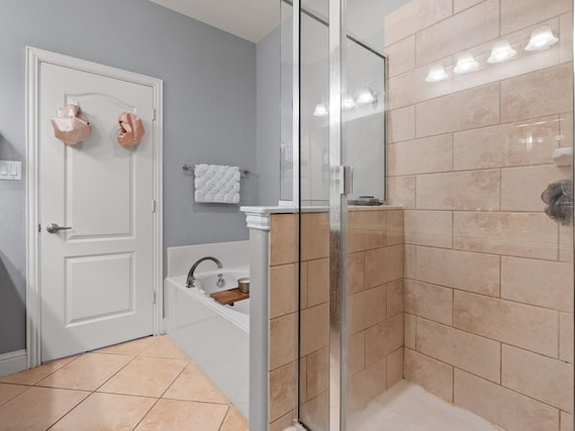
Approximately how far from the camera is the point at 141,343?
2.18 m

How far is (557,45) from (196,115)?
2.28 meters

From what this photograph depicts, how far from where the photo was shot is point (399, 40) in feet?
5.42

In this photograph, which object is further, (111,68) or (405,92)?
(111,68)

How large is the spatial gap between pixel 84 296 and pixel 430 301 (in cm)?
223

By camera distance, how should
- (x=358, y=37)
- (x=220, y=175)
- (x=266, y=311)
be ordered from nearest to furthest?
(x=266, y=311), (x=358, y=37), (x=220, y=175)

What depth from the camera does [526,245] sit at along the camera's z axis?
1.25 metres

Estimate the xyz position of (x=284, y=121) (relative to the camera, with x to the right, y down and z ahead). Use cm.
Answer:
(-2, -67, 209)

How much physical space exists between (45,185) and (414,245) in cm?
231

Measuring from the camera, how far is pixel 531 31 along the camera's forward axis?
1180 mm

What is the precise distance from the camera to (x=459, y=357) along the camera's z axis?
1499 mm

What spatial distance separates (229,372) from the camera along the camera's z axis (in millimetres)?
1546

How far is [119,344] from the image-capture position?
7.07 feet

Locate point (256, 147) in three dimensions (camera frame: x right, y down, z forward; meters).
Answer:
(-0.31, -0.67, 2.90)

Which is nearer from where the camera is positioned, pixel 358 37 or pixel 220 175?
pixel 358 37

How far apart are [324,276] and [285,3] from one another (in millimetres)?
1679

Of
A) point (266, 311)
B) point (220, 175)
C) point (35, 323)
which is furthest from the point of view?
point (220, 175)

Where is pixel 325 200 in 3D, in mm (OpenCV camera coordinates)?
(162, -65, 1258)

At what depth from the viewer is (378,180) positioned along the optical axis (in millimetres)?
1594

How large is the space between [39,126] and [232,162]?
1.40 m

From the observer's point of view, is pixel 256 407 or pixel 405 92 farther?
pixel 405 92

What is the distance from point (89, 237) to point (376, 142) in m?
2.01

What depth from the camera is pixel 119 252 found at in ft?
7.10
